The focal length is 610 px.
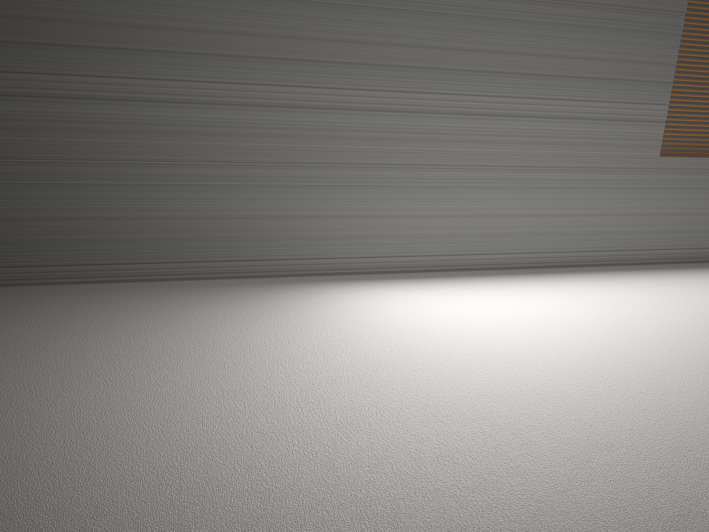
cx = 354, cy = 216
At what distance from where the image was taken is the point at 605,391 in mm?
2206

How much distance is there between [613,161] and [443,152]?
3.44 ft

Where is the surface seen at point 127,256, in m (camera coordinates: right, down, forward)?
(-1.08, 0.19, 2.91)

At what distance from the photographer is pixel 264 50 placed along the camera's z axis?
9.31ft

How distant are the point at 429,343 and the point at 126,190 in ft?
5.06

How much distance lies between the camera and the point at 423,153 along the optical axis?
317 cm

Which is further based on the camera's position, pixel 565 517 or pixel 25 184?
pixel 25 184

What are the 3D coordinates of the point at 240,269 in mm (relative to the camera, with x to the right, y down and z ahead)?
(-572, 265, 3075)

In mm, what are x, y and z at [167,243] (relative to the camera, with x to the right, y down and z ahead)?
(-899, 127, 2947)

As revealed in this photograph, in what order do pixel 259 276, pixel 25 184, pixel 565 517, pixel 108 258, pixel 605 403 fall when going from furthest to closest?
pixel 259 276 > pixel 108 258 > pixel 25 184 > pixel 605 403 > pixel 565 517

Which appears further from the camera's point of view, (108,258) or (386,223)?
(386,223)

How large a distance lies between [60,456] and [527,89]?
2677 mm

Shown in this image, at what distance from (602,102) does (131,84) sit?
245 cm

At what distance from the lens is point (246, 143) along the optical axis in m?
2.92

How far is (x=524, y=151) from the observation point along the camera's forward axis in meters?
3.32

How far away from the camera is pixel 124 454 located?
170 cm

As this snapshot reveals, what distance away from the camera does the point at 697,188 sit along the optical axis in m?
3.69

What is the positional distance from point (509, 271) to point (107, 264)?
83.4 inches

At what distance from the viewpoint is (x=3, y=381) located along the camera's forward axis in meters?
2.03

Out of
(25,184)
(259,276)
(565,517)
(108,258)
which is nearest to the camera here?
(565,517)

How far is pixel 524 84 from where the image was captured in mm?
3224

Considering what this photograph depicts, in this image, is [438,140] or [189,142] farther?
[438,140]

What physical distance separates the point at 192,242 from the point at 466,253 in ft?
4.82
